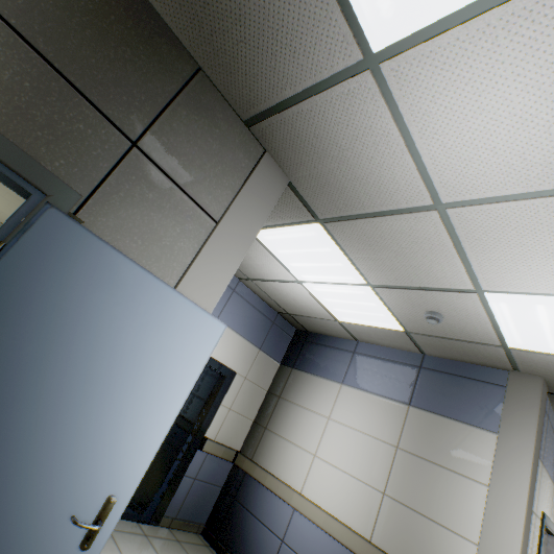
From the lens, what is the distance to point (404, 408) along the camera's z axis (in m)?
4.11

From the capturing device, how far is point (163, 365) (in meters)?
1.77

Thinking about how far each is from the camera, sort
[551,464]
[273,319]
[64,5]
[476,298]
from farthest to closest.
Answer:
[273,319] → [551,464] → [476,298] → [64,5]

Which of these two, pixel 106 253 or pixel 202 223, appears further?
pixel 202 223

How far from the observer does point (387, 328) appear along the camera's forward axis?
4.15m

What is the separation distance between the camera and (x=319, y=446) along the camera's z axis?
4.49m

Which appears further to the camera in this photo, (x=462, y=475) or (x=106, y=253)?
(x=462, y=475)

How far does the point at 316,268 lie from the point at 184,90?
2188mm

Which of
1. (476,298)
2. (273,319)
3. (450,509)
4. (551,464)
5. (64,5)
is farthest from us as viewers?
(273,319)

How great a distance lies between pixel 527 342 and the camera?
3020 mm

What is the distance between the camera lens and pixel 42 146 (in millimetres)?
1530

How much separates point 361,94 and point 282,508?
15.4 feet

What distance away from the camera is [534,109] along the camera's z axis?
143cm

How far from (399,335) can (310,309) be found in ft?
4.11

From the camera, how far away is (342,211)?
2.61 metres

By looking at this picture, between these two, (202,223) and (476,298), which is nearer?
(202,223)

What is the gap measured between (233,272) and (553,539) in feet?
18.4

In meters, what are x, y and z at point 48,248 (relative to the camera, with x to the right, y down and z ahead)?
(-1.00, -0.13, 1.47)

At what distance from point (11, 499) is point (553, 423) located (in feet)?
17.2

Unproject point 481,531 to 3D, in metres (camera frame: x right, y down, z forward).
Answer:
(1.85, 2.30, 3.07)

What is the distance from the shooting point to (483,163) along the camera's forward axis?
68.7 inches

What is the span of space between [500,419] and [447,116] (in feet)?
10.6

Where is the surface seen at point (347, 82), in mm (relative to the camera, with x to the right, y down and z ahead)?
(367, -1003, 1701)
